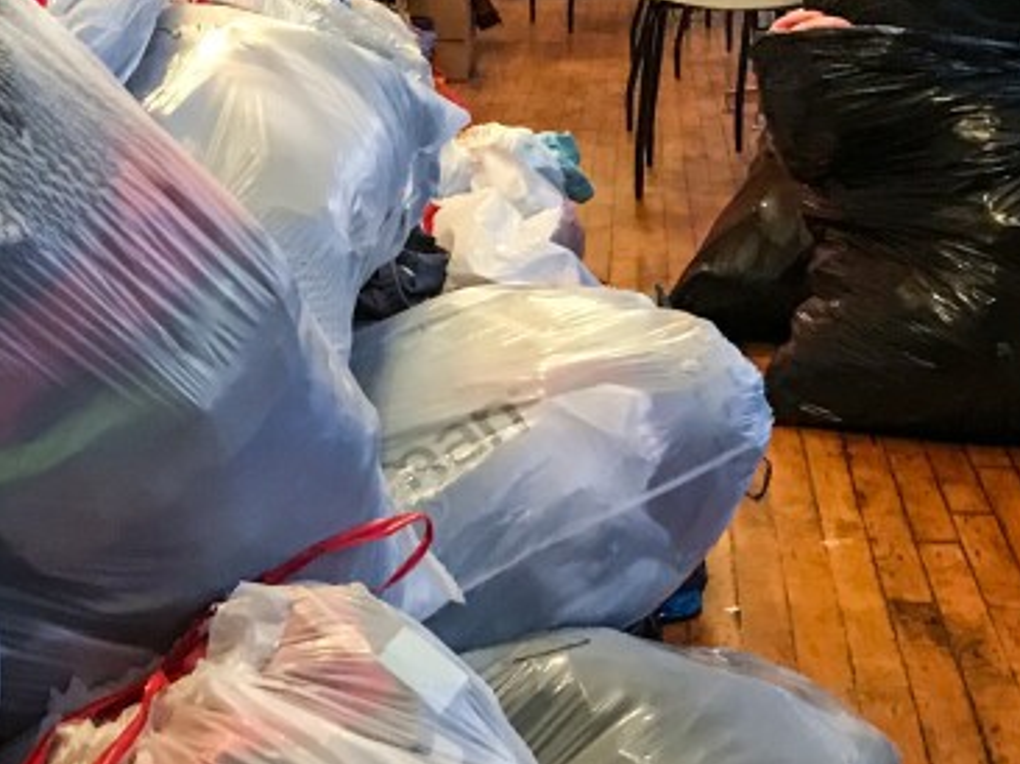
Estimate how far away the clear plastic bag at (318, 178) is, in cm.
186.3
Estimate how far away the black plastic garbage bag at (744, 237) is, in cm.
376.2
